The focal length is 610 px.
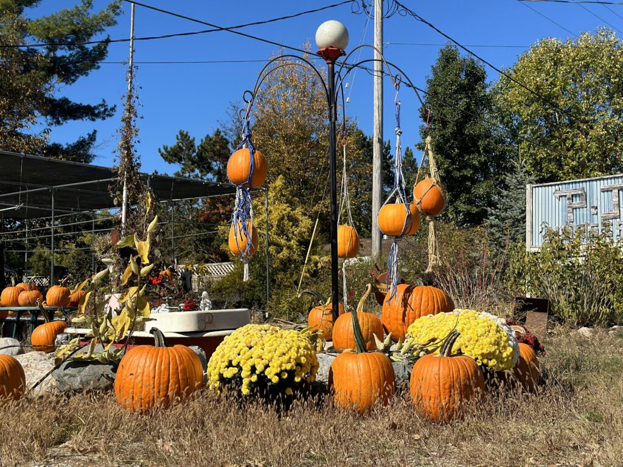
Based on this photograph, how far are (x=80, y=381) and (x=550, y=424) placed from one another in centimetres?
311

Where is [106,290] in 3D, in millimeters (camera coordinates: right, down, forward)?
(-3056, 849, 9062)

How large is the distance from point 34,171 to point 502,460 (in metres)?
10.4

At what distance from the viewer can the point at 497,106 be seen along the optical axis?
25.3 m

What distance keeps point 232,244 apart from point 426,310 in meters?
1.87

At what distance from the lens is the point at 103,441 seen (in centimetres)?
314

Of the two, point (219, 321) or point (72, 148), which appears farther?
point (72, 148)

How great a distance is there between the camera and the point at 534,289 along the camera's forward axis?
9.46m

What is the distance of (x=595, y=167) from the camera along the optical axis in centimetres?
2325

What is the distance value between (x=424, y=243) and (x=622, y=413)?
10.2m

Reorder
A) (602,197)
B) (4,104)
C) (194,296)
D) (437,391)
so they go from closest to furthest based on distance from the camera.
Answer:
(437,391)
(194,296)
(602,197)
(4,104)

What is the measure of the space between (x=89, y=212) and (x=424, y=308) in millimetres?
10840

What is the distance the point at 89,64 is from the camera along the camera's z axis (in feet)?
66.6

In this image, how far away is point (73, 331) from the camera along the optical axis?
6.12 metres

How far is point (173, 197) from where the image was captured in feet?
48.1

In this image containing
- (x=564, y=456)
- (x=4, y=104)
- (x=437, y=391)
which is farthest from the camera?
(x=4, y=104)

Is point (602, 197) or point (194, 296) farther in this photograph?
point (602, 197)

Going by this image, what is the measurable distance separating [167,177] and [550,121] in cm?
1887

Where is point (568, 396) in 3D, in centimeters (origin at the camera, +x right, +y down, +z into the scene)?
(182, 116, 431)

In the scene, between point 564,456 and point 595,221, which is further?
point 595,221

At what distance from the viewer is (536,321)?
27.1ft

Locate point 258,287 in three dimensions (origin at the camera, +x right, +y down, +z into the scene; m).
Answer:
(-1.12, 1.15, 12.96)

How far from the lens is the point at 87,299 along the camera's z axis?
15.5ft
